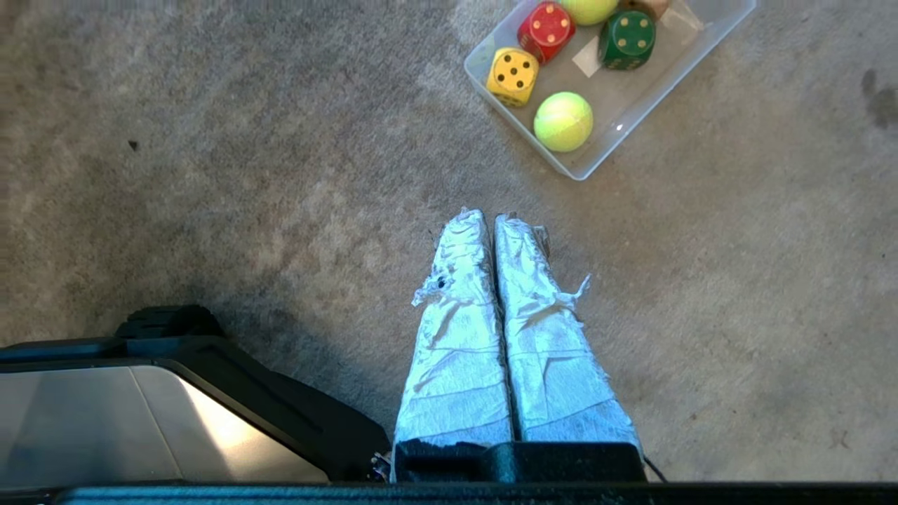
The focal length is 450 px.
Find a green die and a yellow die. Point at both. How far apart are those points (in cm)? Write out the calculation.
Green die: at (628, 30), depth ≈ 48.2 cm
Yellow die: at (515, 67), depth ≈ 48.9 cm
Difference in the image plane ≈ 12.7 cm
Depth difference = 48.9 − 48.2 = 0.7 cm
Total distance = √(difference in the image plane² + depth difference²) = √(12.7² + 0.7²) = 12.7 cm
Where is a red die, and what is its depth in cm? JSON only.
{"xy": [547, 29], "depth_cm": 48.3}
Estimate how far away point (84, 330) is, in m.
0.578
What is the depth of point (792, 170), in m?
0.550
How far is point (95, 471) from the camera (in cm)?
33.3
